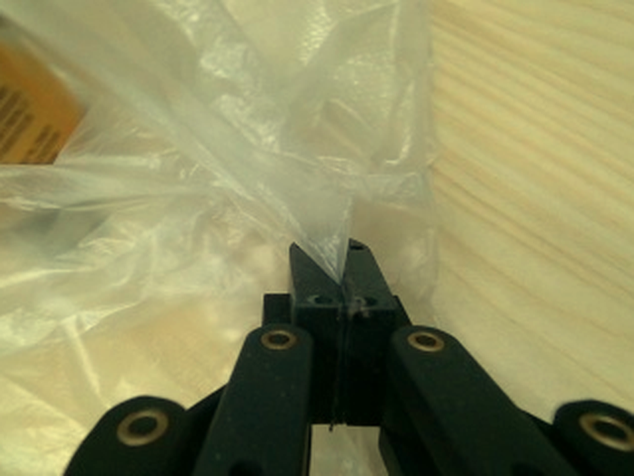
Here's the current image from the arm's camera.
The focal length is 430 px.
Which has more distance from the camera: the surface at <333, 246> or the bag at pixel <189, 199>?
The bag at pixel <189, 199>.
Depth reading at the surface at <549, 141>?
13.7 centimetres.
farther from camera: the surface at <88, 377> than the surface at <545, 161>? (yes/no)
No.
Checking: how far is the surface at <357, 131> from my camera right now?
12.5 centimetres.
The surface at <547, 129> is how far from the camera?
13.9 centimetres.
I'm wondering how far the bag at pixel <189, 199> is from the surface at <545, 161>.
10.6 centimetres.
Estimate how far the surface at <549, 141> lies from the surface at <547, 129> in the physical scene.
0.4 centimetres.
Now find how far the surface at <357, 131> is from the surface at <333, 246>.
4.6 centimetres.
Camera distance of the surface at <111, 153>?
13.0 centimetres.
